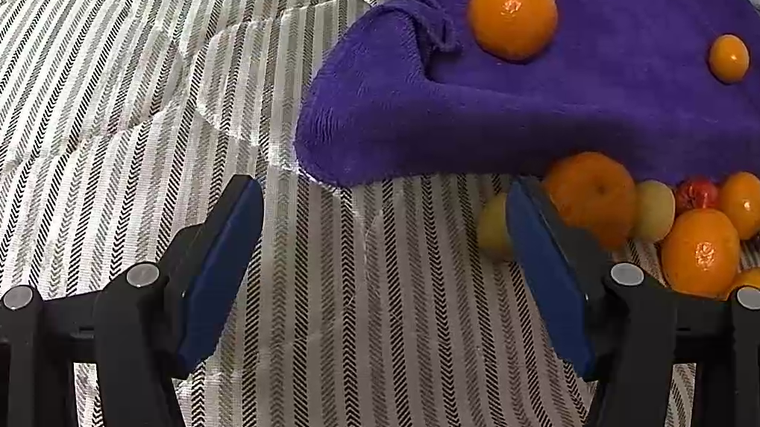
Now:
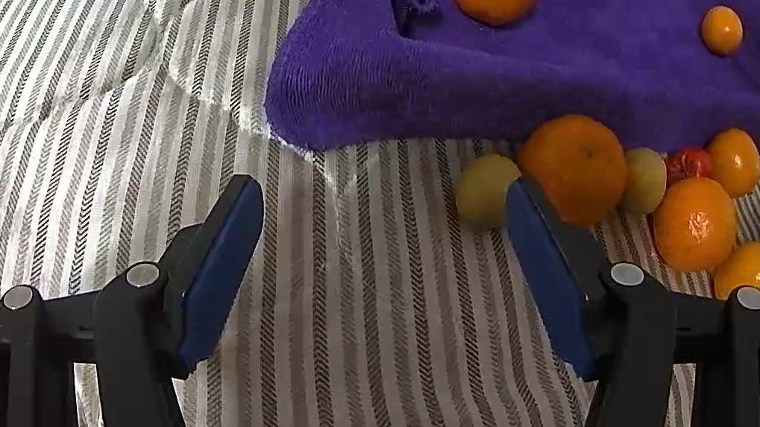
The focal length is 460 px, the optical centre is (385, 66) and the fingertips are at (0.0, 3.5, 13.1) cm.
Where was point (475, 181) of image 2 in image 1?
[494, 216]
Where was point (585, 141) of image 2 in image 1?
[597, 175]
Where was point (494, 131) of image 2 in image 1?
[512, 167]
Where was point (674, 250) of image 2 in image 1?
[680, 277]
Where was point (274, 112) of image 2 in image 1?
[302, 150]
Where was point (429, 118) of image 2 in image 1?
[450, 155]
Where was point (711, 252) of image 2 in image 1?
[716, 279]
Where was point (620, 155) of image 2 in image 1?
[630, 188]
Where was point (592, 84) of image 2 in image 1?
[604, 116]
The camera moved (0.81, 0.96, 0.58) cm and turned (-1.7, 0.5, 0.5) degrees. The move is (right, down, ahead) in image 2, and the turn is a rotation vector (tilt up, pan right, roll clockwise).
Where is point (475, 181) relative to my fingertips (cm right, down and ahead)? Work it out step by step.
Match in image 1: (494, 216)
Lens distortion: too large to triangulate
Depth by eye ≈ 14.7 cm
Right of the camera ≈ 3.0 cm
Down from the camera ≈ 3.8 cm
Offset = (right, down, depth) − fingertips = (3.0, 3.8, 14.7) − (0.0, 3.5, 13.1) = (3.0, 0.3, 1.6) cm
Between the fingers? maybe
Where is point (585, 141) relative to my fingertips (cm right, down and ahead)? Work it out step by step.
Match in image 1: (597, 175)
Lens distortion: too large to triangulate
Depth by eye ≈ 14.9 cm
Right of the camera ≈ 7.0 cm
Down from the camera ≈ 2.6 cm
Offset = (right, down, depth) − fingertips = (7.0, 2.6, 14.9) − (0.0, 3.5, 13.1) = (7.0, -0.9, 1.8) cm
Between the fingers? no
